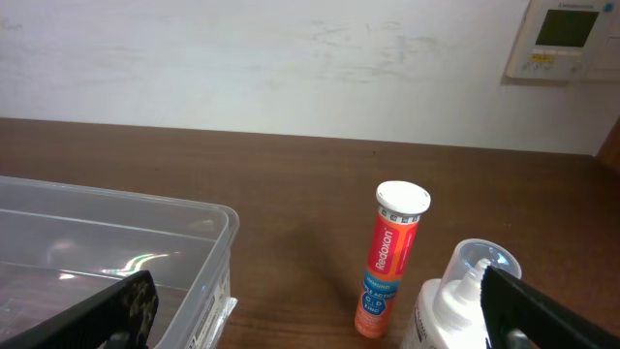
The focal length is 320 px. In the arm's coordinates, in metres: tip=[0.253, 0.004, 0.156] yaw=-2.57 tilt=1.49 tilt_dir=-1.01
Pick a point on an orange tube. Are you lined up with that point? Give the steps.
Orange tube: pixel (389, 260)
Going straight down, the gripper lands: below the picture
Offset right in the picture: about 0.059 m
Offset up in the picture: about 0.090 m
Picture right, in the arm's axes = (cos(yaw), sin(yaw)) = (cos(-2.57), sin(-2.57)) = (-0.841, -0.541)
Picture up, in the arm's axes = (-sin(yaw), cos(yaw)) = (0.541, -0.841)
Move = offset right * picture right + offset up * picture up = 0.059 * (-0.841, -0.541) + 0.090 * (0.541, -0.841) = (-0.001, -0.108) m
Goal = tip + move = (0.253, 0.004) + (-0.001, -0.108) = (0.252, -0.104) m
Length of the move = sqrt((-0.001)^2 + (-0.108)^2) = 0.108 m
Lined up (within 0.02 m)? 0.108 >= 0.02, so no
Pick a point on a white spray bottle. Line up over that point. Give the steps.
White spray bottle: pixel (455, 301)
Going straight down, the gripper lands: below the picture
Offset right in the picture: about 0.079 m
Offset up in the picture: about 0.043 m
Picture right, in the arm's axes = (cos(yaw), sin(yaw)) = (cos(-2.57), sin(-2.57)) = (-0.841, -0.541)
Picture up, in the arm's axes = (-sin(yaw), cos(yaw)) = (0.541, -0.841)
Move = offset right * picture right + offset up * picture up = 0.079 * (-0.841, -0.541) + 0.043 * (0.541, -0.841) = (-0.043, -0.079) m
Goal = tip + move = (0.253, 0.004) + (-0.043, -0.079) = (0.210, -0.075) m
Length of the move = sqrt((-0.043)^2 + (-0.079)^2) = 0.090 m
Already lined up (within 0.02 m)? 0.090 >= 0.02, so no
